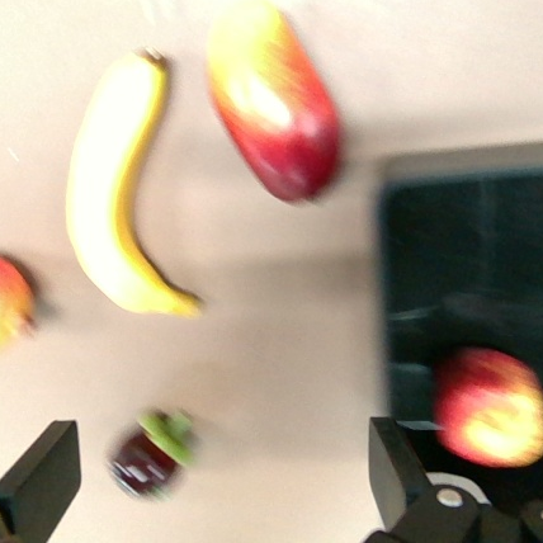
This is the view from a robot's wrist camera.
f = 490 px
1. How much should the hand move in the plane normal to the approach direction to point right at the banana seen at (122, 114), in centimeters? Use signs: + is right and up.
[-7.7, 13.1]
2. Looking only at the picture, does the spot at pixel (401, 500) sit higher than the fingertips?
no
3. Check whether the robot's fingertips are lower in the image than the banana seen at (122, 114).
yes
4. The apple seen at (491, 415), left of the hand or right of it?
right
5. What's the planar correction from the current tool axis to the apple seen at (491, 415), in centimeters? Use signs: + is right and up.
[15.6, -5.7]
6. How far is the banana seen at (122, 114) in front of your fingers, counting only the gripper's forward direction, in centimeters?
16.2
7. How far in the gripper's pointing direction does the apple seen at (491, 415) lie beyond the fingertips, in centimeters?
13.6
